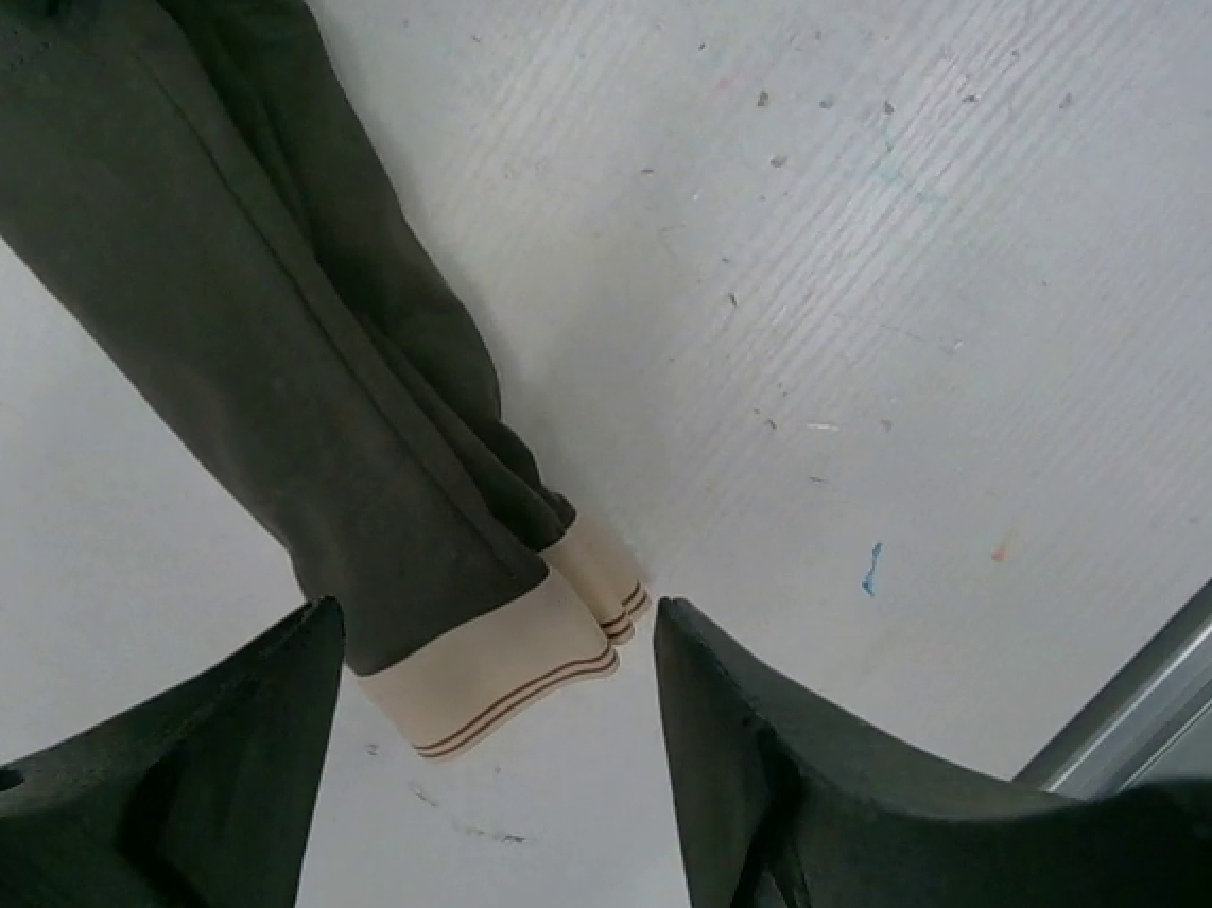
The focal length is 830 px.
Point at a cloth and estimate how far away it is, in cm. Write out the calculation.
Pixel: (158, 143)
Edge pixels: (70, 12), (606, 673)
Size in pixels = sqrt((606 - 70)^2 + (673 - 12)^2) = 851 px
Real size: about 19.7 cm
Depth = focal length * real size / size in pixels = 830 * 19.7 / 851 = 19.2 cm
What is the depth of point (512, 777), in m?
0.27
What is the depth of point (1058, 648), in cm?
24.7
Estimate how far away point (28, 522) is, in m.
0.25
